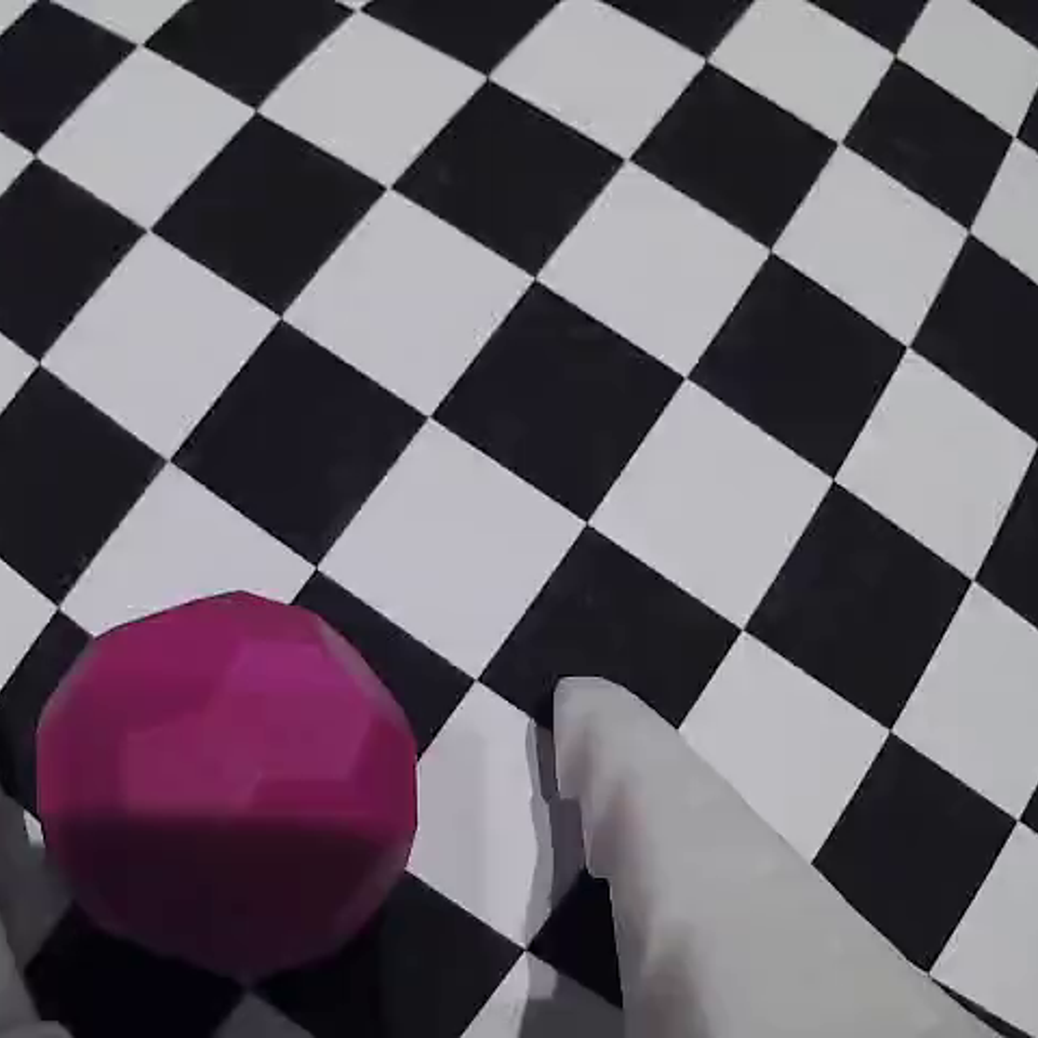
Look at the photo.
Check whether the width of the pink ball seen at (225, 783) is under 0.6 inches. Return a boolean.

False

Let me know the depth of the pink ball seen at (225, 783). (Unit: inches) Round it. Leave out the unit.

3

